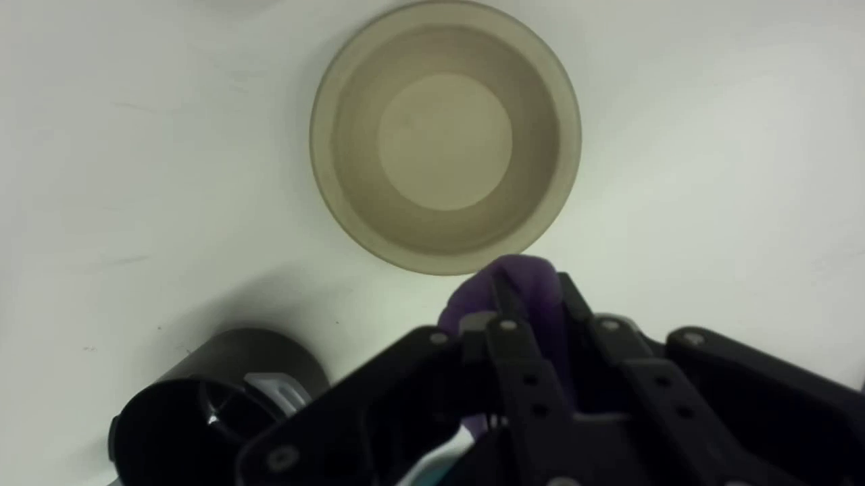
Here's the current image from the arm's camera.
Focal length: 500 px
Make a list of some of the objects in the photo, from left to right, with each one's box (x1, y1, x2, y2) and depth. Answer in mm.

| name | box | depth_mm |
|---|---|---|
| black mug | [108, 328, 329, 486] | 339 |
| beige bowl | [311, 2, 581, 274] | 320 |

